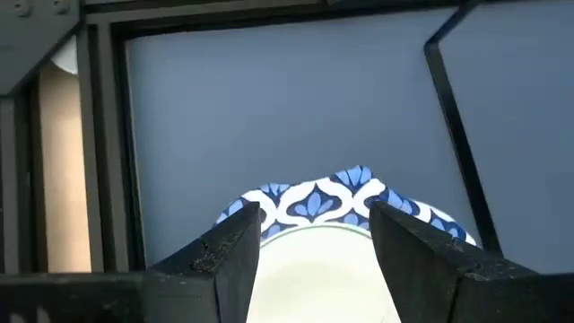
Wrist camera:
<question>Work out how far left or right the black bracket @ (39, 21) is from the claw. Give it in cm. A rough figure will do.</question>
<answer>18 centimetres left.</answer>
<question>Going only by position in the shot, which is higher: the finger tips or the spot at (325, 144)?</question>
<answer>The spot at (325, 144).</answer>
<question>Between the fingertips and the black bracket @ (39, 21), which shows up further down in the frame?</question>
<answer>The fingertips.</answer>
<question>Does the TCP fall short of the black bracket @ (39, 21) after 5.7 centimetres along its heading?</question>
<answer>Yes.</answer>
